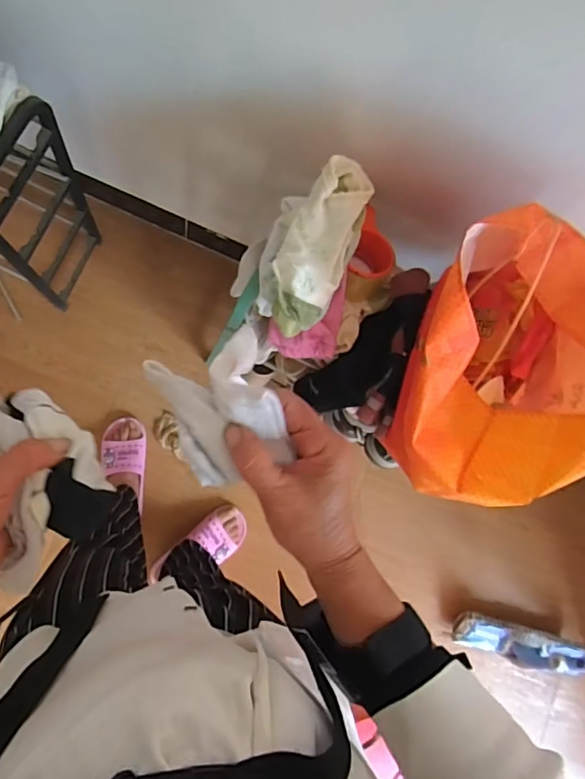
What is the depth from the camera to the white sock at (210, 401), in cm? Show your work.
Edges: (240, 327), (289, 463)
Actual size parallel to the image plane ≈ 9.4 cm
Size in the image = sqrt((289 - 240)^2 + (463 - 327)^2) = 145 px
Focal length ≈ 520 px
Distance from the camera = focal length * actual size / size in the image = 520 * 9.4 / 145 = 33.7 cm
